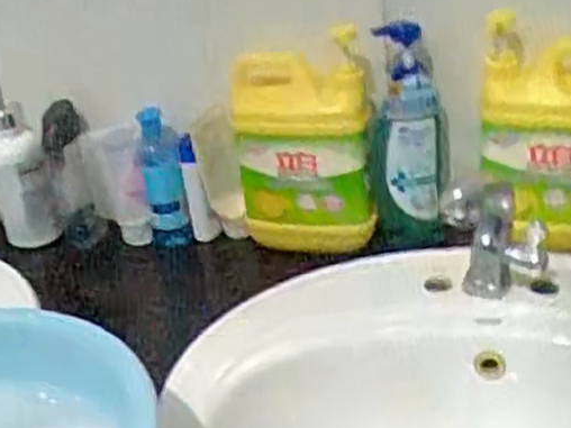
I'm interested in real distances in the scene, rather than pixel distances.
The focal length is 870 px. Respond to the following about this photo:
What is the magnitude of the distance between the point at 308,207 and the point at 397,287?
0.448 ft

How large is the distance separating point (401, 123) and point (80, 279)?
1.510 feet

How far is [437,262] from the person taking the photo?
87.8 cm

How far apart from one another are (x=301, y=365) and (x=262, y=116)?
251 millimetres

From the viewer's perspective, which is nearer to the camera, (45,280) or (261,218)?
(261,218)

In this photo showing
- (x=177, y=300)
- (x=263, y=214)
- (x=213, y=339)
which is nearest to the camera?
(x=213, y=339)

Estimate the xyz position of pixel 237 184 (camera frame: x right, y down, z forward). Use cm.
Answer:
(-5.2, -3.2, 95.3)

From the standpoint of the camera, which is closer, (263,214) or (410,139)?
(410,139)

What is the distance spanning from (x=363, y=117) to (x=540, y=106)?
0.529 ft

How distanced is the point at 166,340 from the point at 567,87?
0.562m

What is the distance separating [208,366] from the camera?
0.795 metres

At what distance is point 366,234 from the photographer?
36.67 inches

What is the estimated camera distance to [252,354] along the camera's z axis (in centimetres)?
80.6

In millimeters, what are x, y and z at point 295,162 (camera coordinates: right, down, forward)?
(10, -53, 901)

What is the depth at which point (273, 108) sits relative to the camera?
2.837ft

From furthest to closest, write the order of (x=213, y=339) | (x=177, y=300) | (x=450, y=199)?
(x=177, y=300)
(x=213, y=339)
(x=450, y=199)

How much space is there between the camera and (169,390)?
77.5cm

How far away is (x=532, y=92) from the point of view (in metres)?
0.801

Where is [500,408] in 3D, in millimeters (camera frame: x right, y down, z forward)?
(199, 180, 813)

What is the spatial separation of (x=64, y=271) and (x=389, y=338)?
0.449 m

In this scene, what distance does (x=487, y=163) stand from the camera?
84.1cm

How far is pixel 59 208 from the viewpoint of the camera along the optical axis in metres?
1.038

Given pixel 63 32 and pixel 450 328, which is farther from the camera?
pixel 63 32
